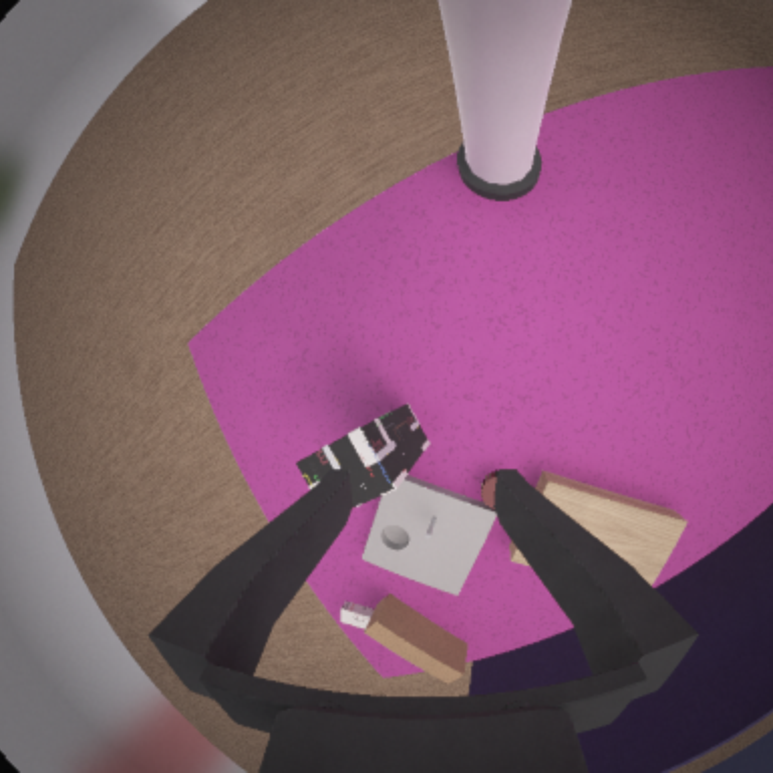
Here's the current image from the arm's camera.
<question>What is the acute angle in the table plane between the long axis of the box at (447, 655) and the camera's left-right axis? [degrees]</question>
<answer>37</answer>
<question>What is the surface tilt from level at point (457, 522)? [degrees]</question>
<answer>0</answer>
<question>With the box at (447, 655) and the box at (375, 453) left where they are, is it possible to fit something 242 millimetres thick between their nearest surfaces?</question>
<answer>No.</answer>
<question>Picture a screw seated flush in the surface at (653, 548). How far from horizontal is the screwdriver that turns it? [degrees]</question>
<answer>90</answer>
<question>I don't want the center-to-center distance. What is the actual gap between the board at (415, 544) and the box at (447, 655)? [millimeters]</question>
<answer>45</answer>
